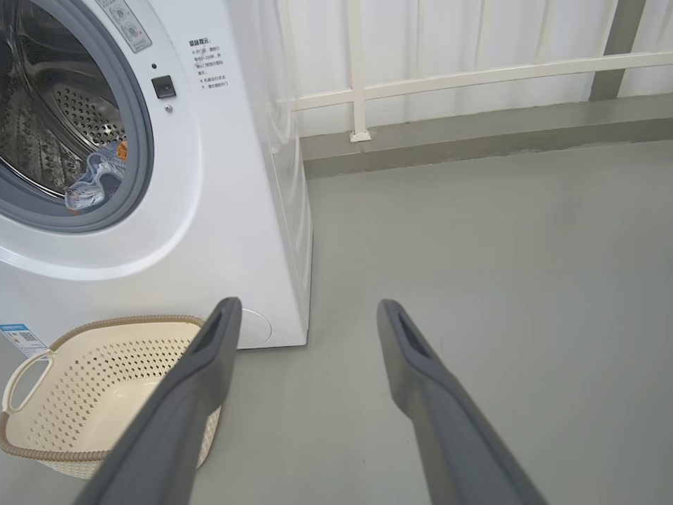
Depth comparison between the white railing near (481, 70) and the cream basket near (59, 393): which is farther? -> The white railing
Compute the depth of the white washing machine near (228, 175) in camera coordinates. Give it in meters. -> Approximately 0.384 meters
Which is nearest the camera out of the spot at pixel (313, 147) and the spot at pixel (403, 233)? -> The spot at pixel (403, 233)
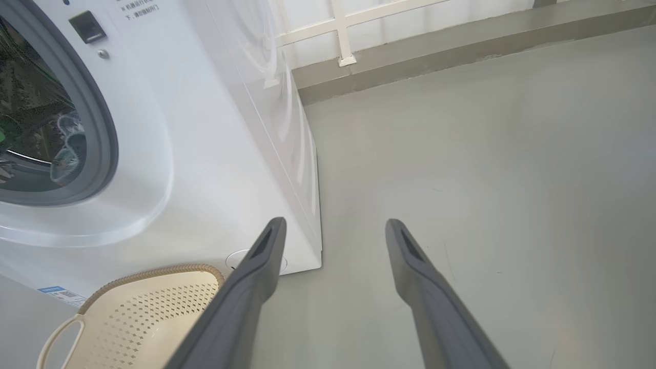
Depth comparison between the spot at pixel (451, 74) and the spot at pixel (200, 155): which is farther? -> The spot at pixel (451, 74)
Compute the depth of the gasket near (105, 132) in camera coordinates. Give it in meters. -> Approximately 0.259 meters
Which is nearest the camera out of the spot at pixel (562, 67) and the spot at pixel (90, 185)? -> The spot at pixel (90, 185)
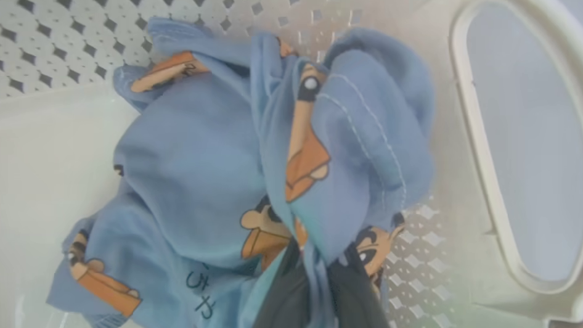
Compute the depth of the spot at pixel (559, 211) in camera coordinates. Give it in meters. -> Approximately 0.271 meters
